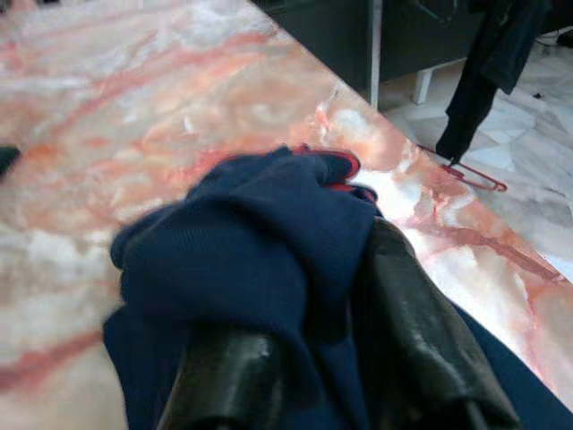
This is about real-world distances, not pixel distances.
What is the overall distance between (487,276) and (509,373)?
0.194 ft

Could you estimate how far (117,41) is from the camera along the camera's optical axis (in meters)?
0.49

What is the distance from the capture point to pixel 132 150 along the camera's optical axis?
0.31m

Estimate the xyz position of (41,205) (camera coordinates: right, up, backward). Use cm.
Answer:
(-18.8, 0.5, -27.2)

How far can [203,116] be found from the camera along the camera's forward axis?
1.116ft

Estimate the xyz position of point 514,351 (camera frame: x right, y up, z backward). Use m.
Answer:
(0.111, -0.068, -0.176)

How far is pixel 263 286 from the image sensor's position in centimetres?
5.8

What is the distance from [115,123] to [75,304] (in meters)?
0.20

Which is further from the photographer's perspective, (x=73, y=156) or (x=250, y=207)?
(x=73, y=156)

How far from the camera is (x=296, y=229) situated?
0.07 m

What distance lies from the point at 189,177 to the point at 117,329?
127mm

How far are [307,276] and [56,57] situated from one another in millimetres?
548

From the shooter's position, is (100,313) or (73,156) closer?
(100,313)

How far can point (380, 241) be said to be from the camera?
68 mm

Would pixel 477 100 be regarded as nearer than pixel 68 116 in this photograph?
No

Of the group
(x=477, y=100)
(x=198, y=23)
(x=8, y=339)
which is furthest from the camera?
(x=477, y=100)

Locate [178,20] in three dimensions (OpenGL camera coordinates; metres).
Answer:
(-0.163, 0.284, -0.531)

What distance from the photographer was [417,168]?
26.8cm

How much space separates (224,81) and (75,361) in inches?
11.77

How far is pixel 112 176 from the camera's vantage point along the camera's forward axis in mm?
290

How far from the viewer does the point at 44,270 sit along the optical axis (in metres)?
0.23

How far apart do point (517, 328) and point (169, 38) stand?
0.50 meters

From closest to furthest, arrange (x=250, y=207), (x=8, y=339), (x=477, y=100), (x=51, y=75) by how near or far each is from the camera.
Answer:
(x=250, y=207), (x=8, y=339), (x=51, y=75), (x=477, y=100)
